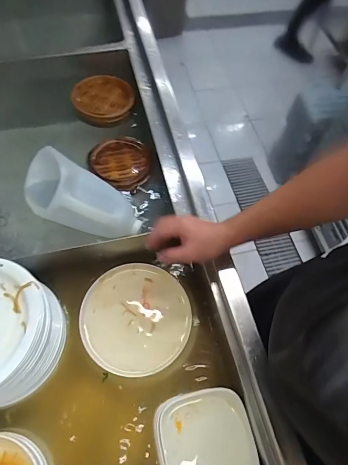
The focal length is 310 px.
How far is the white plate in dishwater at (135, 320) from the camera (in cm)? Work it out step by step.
Edge pixels: (135, 263), (135, 378)
Real size ≈ 24.6 cm
Apparent size = 378 - 263 = 115 px
Distance from the camera = focal length · real size / apparent size = 310 · 24.6 / 115 = 66.3 cm
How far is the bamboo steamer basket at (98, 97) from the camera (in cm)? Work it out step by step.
Edge pixels: (70, 99), (135, 99)
Real size ≈ 18.6 cm
Apparent size = 135 - 70 = 65 px
Distance from the camera = focal length · real size / apparent size = 310 · 18.6 / 65 = 88.7 cm
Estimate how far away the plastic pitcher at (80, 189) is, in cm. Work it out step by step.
Edge pixels: (30, 162), (138, 233)
Real size ≈ 28.3 cm
Apparent size = √((138 - 30)² + (233 - 162)²) = 129 px
Distance from the camera = focal length · real size / apparent size = 310 · 28.3 / 129 = 68.0 cm
